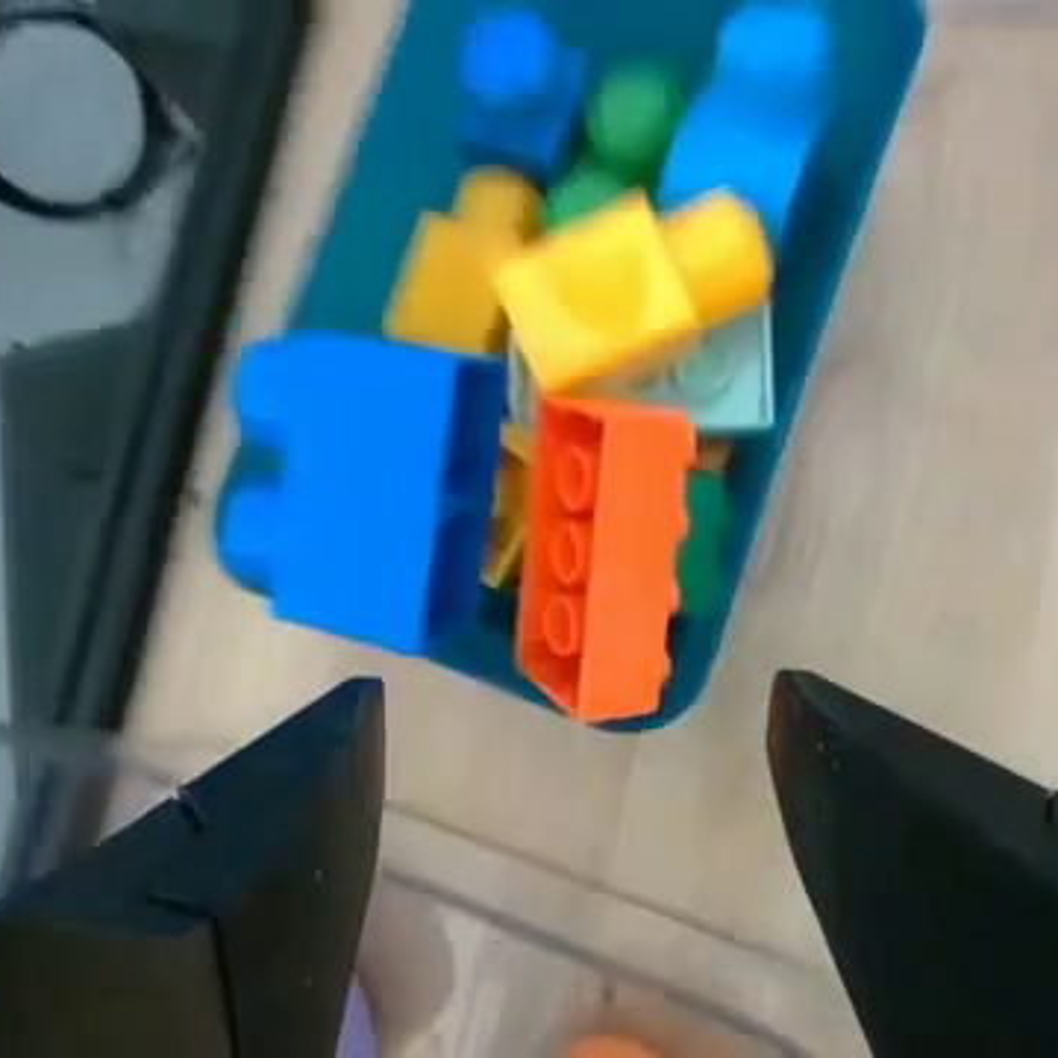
Q: The blue plastic building brick at (348, 530) — how wide is it in reality?
A: 5.5 centimetres
Q: i need the depth for the blue block at (759, 107)
A: 22.2 centimetres
Q: How far away from the viewer does the blue plastic building brick at (348, 530) sit?
A: 20.2 centimetres
